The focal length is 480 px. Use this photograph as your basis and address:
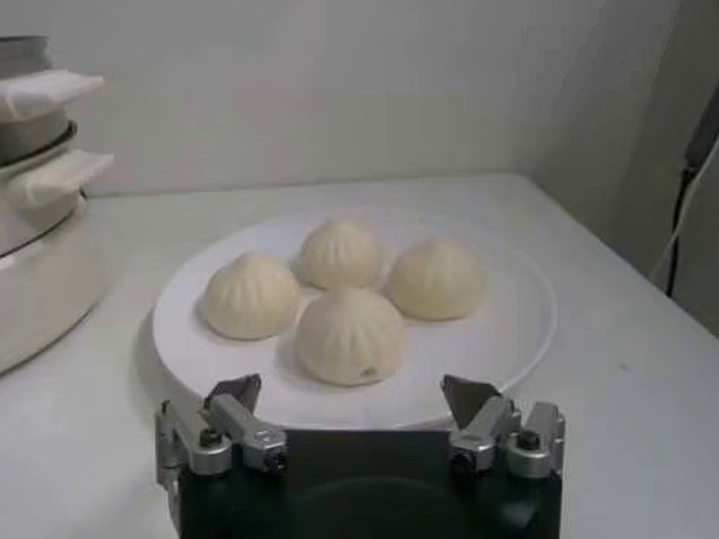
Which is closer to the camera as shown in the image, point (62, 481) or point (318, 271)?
point (62, 481)

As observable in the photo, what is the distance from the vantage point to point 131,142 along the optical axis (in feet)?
2.131

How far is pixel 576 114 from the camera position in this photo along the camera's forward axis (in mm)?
709

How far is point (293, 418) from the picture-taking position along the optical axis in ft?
0.993

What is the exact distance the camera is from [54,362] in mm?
362

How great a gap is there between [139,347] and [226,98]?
0.391 metres

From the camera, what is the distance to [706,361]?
0.365m

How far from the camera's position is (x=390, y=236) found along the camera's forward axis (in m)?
0.532

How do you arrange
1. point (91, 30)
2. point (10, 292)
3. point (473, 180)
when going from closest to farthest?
point (10, 292), point (91, 30), point (473, 180)

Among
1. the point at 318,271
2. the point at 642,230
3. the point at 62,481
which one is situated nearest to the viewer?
the point at 62,481

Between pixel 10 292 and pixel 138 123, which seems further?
pixel 138 123

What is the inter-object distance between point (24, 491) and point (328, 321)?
0.205m

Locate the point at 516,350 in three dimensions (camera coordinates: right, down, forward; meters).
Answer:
(0.110, 0.058, 0.347)

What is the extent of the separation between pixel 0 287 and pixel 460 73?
1.924 ft

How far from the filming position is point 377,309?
1.079 ft

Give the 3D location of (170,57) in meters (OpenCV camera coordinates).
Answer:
(-0.244, -0.272, 0.602)

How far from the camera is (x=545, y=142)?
724 mm

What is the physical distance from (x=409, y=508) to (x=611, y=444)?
8.74 inches

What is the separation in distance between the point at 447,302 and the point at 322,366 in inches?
4.50

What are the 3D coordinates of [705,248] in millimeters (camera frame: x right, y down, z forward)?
(572, -35, 827)

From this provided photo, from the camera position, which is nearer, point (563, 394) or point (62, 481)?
point (62, 481)

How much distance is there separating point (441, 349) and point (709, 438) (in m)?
0.170

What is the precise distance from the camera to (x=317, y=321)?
32.4 cm
